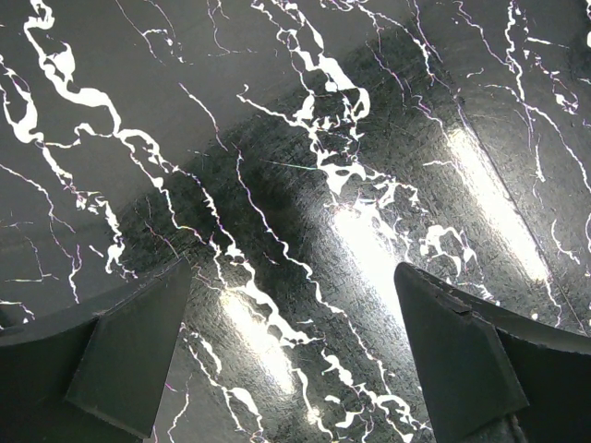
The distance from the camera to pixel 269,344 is 0.26 m.
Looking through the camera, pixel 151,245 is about 0.25 m away.
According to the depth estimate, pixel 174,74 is 0.24 m from the camera.
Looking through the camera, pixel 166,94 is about 0.24 m away.
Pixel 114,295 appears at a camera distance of 0.10 m.
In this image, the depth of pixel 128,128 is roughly 0.24 m.
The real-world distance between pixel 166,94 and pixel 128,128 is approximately 0.03 m.
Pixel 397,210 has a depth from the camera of 0.26 m.
